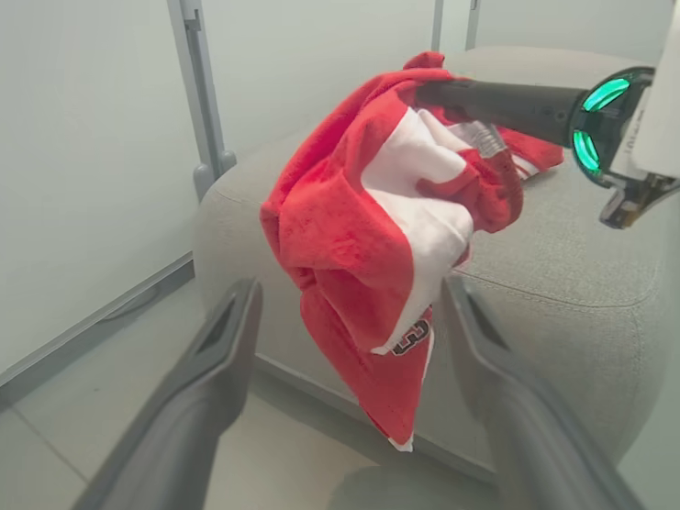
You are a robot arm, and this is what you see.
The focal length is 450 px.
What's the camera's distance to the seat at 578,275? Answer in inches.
15.5 inches.
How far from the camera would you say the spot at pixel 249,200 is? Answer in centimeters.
55.7 centimeters.
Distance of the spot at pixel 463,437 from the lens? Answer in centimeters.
48.1 centimeters.
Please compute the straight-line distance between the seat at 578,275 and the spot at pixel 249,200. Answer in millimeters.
376 millimeters.
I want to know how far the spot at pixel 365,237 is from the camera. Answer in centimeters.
19.8 centimeters.
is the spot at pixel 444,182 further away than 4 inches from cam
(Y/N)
Y.
